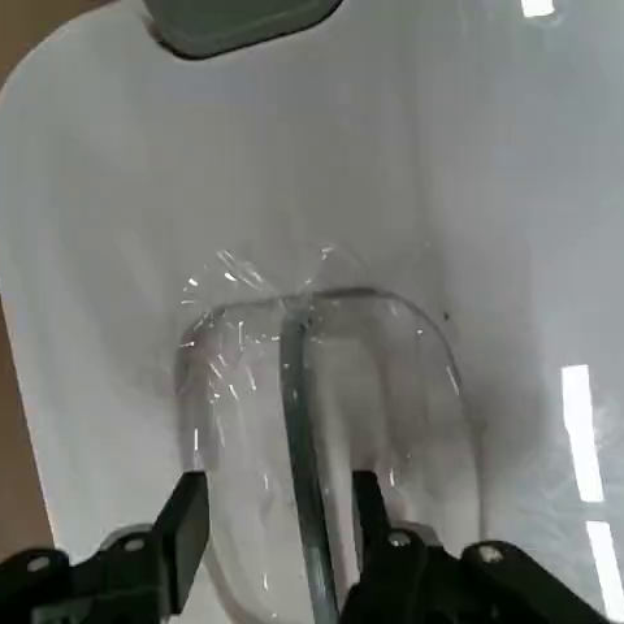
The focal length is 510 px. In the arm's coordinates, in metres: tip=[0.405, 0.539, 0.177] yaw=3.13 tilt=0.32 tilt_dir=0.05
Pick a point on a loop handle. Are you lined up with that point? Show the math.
Loop handle: at (306, 469)
Where the gripper would land: (305, 461)
Gap right in the picture ≈ 0.000 m
Gap up in the picture ≈ -0.003 m
Picture right, in the arm's axes = (cos(yaw), sin(yaw)) = (cos(3.13), sin(3.13)) = (-1.000, 0.012)
Picture up, in the arm's axes = (-sin(yaw), cos(yaw)) = (-0.012, -1.000)
Move = gap right · picture right + gap up · picture up = 0.000 · (-1.000, 0.012) + (-0.003) · (-0.012, -1.000) = (0.000, 0.003) m
New position = tip + move = (0.405, 0.539) + (0.000, 0.003) = (0.405, 0.542) m
Distance to move = √(0.000² + 0.003²) = 0.003 m
Lined up (within 0.02 m)? 0.003 < 0.02, so yes
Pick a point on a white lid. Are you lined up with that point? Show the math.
White lid: at (115, 287)
Where the gripper would land: (305, 461)
Gap right in the picture ≈ -0.079 m
Gap up in the picture ≈ 0.059 m
Picture right, in the arm's axes = (cos(yaw), sin(yaw)) = (cos(3.13), sin(3.13)) = (-1.000, 0.012)
Picture up, in the arm's axes = (-sin(yaw), cos(yaw)) = (-0.012, -1.000)
Move = gap right · picture right + gap up · picture up = -0.079 · (-1.000, 0.012) + 0.059 · (-0.012, -1.000) = (0.078, -0.060) m
New position = tip + move = (0.405, 0.539) + (0.078, -0.060) = (0.483, 0.479) m
Distance to move = √(0.078² + (-0.060)²) = 0.098 m
Lined up (within 0.02 m)? 0.098 ≥ 0.02, so no
